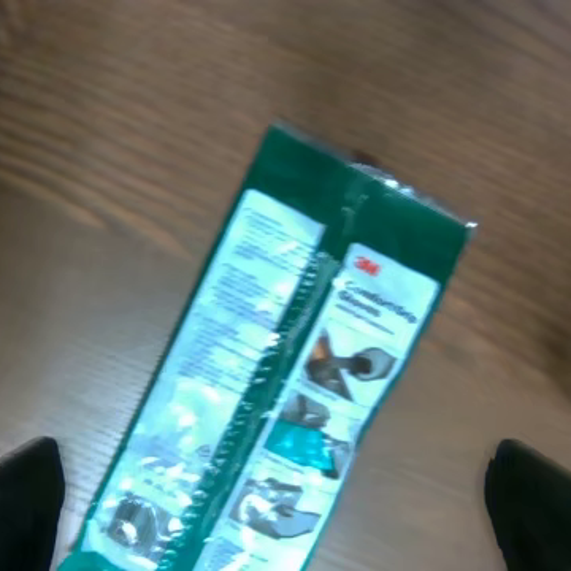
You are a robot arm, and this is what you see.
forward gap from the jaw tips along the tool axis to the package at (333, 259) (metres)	0.209
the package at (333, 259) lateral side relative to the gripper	right
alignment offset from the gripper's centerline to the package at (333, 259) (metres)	right: 0.036 and down: 0.047
